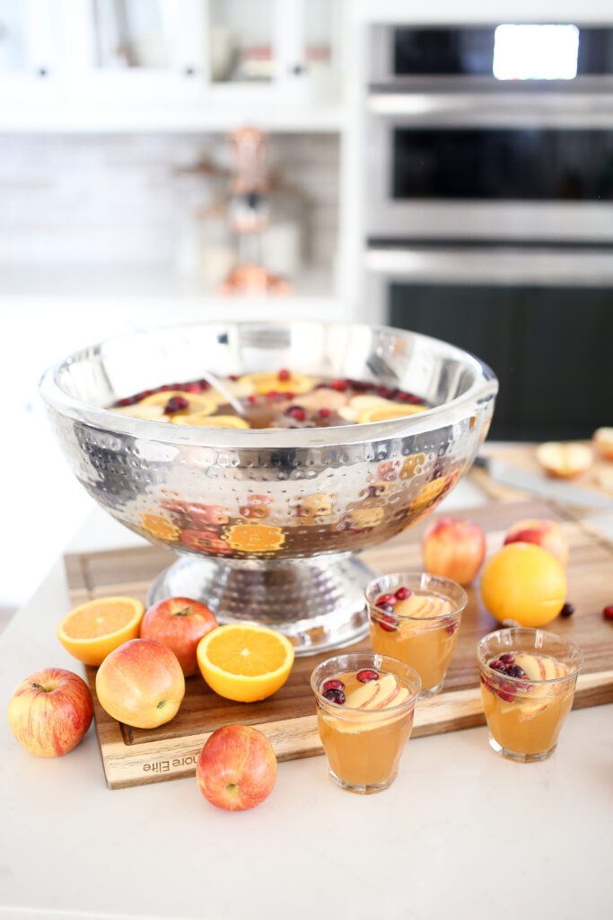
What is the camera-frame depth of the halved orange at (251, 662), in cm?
79.2
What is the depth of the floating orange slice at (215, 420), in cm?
95.8
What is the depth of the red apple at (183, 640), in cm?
82.6
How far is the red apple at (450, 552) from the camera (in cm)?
101.1
